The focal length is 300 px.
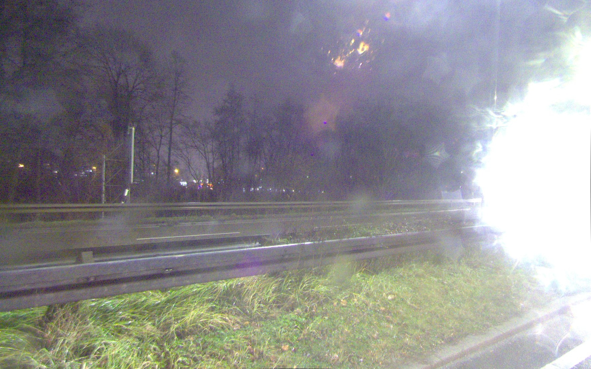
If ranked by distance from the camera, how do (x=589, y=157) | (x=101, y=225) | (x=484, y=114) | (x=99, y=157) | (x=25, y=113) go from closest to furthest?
(x=484, y=114), (x=101, y=225), (x=99, y=157), (x=25, y=113), (x=589, y=157)

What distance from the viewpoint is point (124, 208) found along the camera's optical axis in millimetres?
11936

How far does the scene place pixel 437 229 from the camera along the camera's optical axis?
16.3 feet

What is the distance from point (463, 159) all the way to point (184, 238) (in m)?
37.9

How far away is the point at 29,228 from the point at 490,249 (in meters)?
13.3

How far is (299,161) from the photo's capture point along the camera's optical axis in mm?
23001

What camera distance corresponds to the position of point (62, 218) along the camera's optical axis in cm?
1282

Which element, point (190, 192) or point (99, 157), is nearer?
point (99, 157)

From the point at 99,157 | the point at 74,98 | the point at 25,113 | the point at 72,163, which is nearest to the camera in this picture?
the point at 99,157

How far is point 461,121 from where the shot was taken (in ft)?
117

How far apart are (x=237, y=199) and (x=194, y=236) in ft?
31.2

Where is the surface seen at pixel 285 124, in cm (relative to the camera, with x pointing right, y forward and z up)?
(-156, 3875, 760)

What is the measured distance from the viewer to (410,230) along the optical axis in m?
4.60

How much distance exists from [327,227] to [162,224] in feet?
31.4

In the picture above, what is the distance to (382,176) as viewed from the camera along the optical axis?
2630 centimetres

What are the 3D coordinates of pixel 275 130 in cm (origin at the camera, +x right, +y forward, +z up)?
(-279, 3859, 693)

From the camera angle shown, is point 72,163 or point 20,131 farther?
point 20,131

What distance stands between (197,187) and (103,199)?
196 inches

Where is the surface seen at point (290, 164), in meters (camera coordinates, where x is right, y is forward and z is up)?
(-0.51, 21.12, 1.48)

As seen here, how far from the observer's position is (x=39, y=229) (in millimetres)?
10114

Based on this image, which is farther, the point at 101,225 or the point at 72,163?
the point at 72,163

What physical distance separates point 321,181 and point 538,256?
1679 cm

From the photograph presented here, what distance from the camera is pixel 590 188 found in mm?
77172
